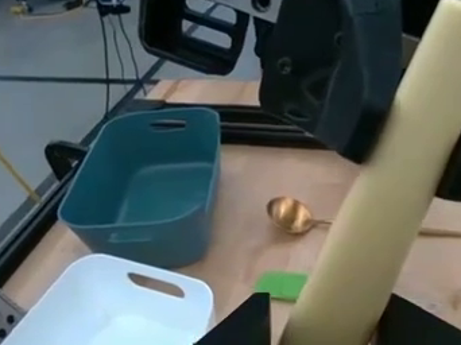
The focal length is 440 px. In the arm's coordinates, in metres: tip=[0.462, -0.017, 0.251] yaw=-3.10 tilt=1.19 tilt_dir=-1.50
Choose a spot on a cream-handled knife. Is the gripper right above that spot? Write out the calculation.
Cream-handled knife: pixel (406, 185)
Spot straight below the gripper: below the picture
Gap right in the picture ≈ 0.017 m
Gap up in the picture ≈ -0.008 m, after correcting for the viewing angle (in raw pixels, the point is above the landing spot)
Picture right, in the arm's axes = (cos(yaw), sin(yaw)) = (cos(-3.10), sin(-3.10)) = (-0.999, -0.042)
Picture up, in the arm's axes = (-sin(yaw), cos(yaw)) = (0.042, -0.999)
Move = gap right * picture right + gap up * picture up = 0.017 * (-0.999, -0.042) + (-0.008) * (0.042, -0.999) = (-0.017, 0.007) m
Target = tip + move = (0.462, -0.017) + (-0.017, 0.007) = (0.445, -0.010) m
Distance to move = sqrt((-0.017)^2 + 0.007^2) = 0.018 m
Lined up (within 0.02 m)? 0.018 < 0.02, so yes
